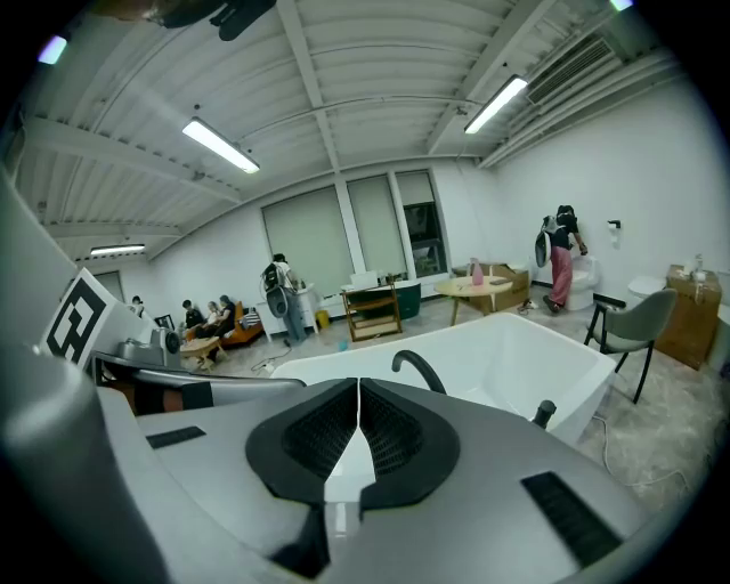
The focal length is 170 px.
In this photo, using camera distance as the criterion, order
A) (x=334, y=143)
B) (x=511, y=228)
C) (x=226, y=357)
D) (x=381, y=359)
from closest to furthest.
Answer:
(x=381, y=359) < (x=334, y=143) < (x=226, y=357) < (x=511, y=228)

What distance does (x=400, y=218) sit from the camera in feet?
9.650

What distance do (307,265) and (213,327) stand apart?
2173 millimetres

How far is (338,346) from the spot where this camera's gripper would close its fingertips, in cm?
223.7

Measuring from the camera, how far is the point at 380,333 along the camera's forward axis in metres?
2.172

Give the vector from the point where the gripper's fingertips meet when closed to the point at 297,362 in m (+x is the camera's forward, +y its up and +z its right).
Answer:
(0.818, -0.350, -0.377)

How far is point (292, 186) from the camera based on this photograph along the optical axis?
107.91 inches

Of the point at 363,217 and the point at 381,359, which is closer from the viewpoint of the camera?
the point at 381,359

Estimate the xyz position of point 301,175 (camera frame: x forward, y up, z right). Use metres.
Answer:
(2.522, 2.012, -1.054)

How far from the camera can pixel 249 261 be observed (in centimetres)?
294.4

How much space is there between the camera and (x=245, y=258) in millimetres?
2929

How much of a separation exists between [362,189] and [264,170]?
1731 mm

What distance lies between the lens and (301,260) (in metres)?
3.103

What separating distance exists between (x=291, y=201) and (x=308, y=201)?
33.7cm

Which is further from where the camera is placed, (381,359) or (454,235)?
(454,235)

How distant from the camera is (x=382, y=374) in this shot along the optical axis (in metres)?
0.904

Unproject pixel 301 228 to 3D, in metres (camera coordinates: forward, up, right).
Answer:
(2.995, 1.190, -1.146)

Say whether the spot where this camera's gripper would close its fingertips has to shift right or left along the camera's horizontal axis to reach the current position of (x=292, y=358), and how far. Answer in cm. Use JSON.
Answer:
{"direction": "left", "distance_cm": 92.2}

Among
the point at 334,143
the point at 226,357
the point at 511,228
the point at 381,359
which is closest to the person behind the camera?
the point at 381,359

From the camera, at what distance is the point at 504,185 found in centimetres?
247.4

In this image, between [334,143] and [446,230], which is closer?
[334,143]

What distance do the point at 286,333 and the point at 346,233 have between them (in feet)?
6.894

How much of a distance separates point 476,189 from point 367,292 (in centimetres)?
299.1

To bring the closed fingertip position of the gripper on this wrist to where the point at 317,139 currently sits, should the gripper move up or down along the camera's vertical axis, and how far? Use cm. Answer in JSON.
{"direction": "up", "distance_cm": 216.9}

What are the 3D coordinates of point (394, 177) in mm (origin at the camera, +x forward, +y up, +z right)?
(2798, 2120, 563)

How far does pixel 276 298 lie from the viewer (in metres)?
2.288

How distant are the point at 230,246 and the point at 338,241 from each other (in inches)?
85.55
